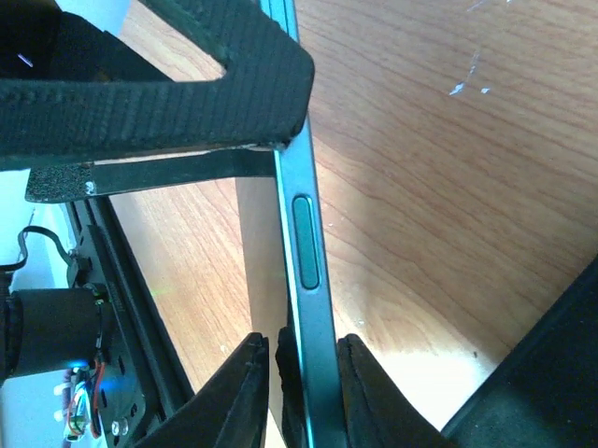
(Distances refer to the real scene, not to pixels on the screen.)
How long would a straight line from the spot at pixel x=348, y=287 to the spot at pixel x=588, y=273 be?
8.3cm
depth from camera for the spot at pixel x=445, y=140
13.5cm
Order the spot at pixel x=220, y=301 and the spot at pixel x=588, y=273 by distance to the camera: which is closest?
the spot at pixel x=588, y=273
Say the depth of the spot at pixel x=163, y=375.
24.1cm
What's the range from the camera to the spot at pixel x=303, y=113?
6.8cm
